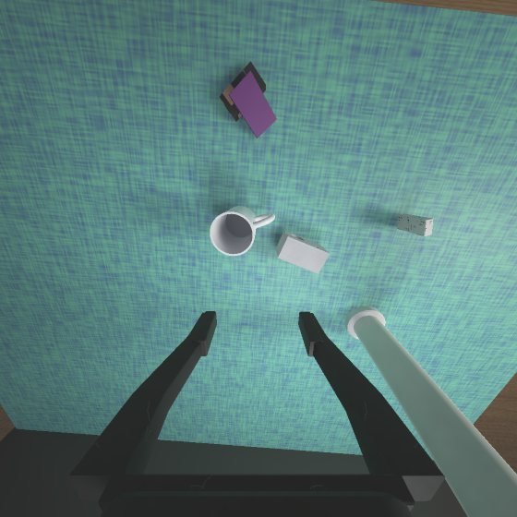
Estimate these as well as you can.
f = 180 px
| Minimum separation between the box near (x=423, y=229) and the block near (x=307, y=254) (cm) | 15.8 |
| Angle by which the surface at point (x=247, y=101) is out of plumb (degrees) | 69 |
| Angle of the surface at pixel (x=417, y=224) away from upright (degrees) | 0 |
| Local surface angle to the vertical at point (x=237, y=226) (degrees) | 90 |
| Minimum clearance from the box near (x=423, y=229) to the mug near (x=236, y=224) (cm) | 25.2 |
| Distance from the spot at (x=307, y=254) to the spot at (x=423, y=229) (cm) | 19.8 |
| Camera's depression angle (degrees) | 69 |
